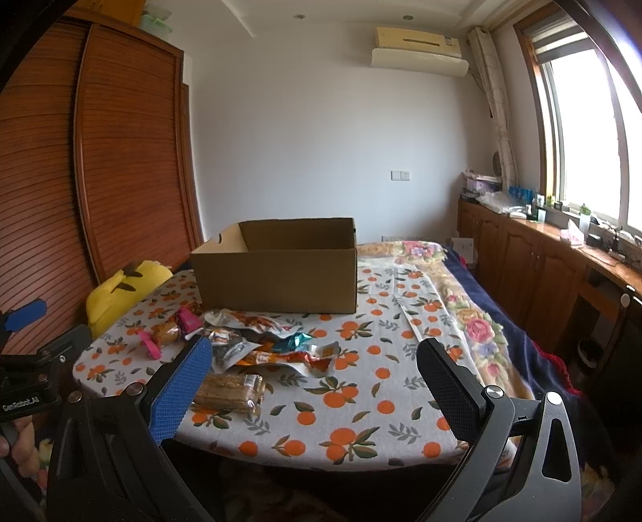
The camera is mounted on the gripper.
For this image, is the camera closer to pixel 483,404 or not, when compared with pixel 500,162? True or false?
True.
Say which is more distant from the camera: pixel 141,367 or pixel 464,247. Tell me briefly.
Pixel 464,247 is the more distant one.
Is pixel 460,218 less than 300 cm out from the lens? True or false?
True.
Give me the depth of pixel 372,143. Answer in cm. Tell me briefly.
Somewhere near 192 cm.
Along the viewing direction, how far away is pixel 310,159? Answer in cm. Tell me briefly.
Pixel 310,159 sits about 203 cm away.
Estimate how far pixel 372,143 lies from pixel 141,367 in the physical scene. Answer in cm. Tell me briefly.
Around 218 cm, point to point.
